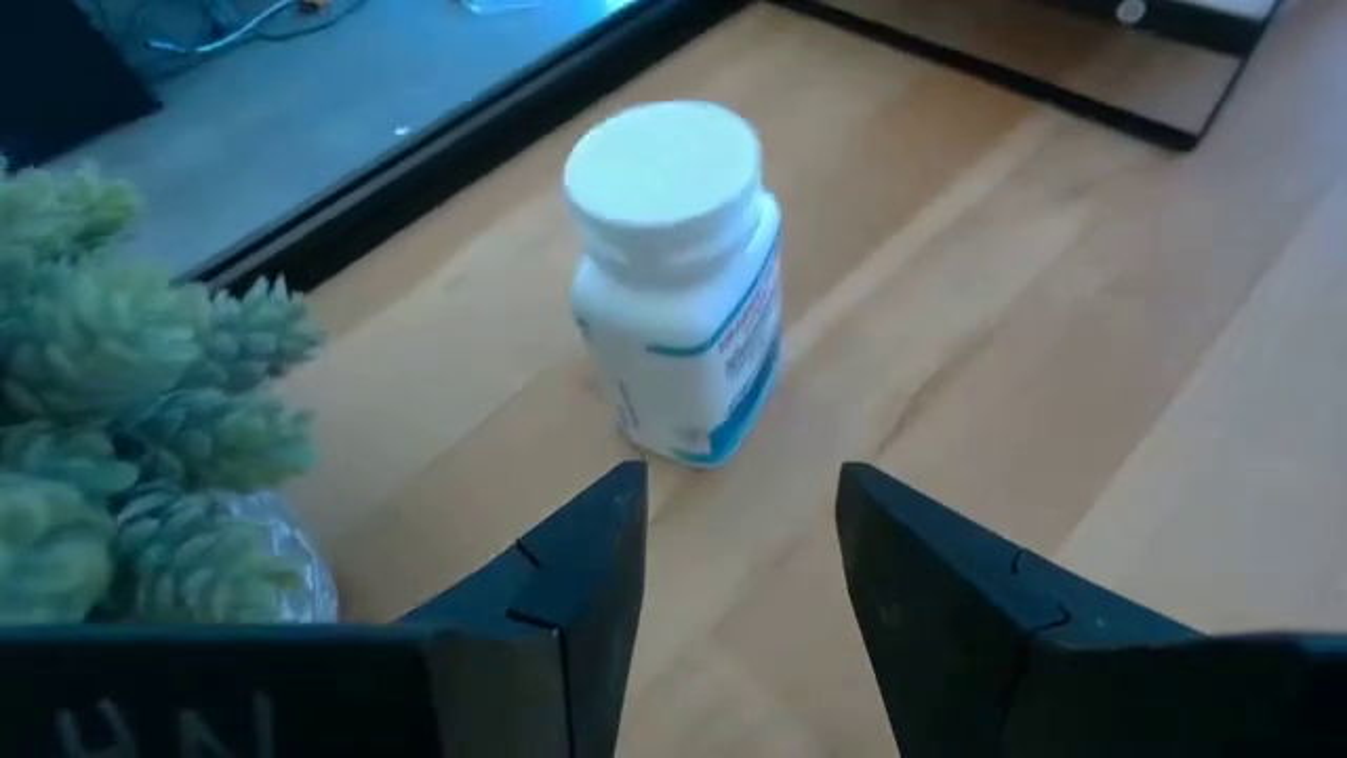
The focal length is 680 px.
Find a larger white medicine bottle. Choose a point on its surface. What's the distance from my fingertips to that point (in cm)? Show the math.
Where the fingertips would meet: pixel (741, 503), depth ~ 11.0 cm
Larger white medicine bottle: pixel (674, 276), depth ~ 13.6 cm
Forward = object depth - fingertip depth = 13.6 - 11.0 = 2.6 cm
Right of the fingertips ~ -1.1 cm
Down from the fingertips ~ -4.0 cm
Total distance = sqrt(forward**2 + right**2 + down**2) = sqrt(2.6**2 + (-1.1)**2 + (-4.0)**2) = 4.9 cm
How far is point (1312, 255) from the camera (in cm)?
20.7
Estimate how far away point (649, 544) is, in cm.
17.7
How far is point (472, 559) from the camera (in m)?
0.181
